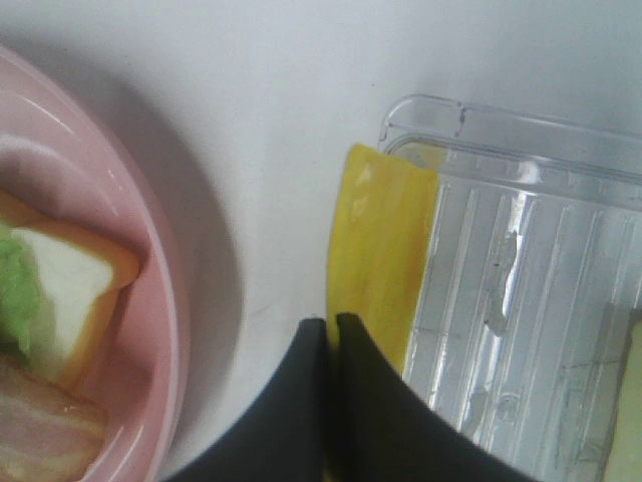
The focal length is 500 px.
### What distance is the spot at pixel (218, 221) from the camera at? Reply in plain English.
Depth: 18.9cm.

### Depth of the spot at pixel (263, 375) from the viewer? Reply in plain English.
Its depth is about 19.3cm.

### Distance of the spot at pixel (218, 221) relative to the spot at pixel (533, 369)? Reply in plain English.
approx 12.9cm

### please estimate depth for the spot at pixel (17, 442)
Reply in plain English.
The spot at pixel (17, 442) sits about 16.2cm away.

